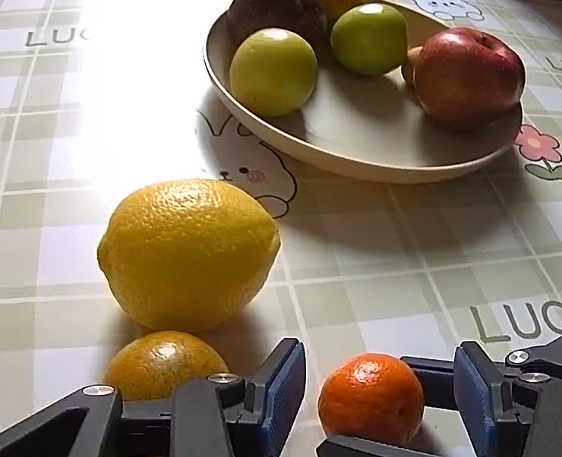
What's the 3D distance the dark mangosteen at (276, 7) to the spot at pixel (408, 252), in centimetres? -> roughly 15.8 cm
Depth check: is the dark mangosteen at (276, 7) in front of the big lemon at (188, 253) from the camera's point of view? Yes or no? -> no
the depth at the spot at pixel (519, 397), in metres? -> roughly 0.104 m
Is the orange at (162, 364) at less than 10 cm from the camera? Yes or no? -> no
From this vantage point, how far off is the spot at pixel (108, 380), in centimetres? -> roughly 16.4 cm
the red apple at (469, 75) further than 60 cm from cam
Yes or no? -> no
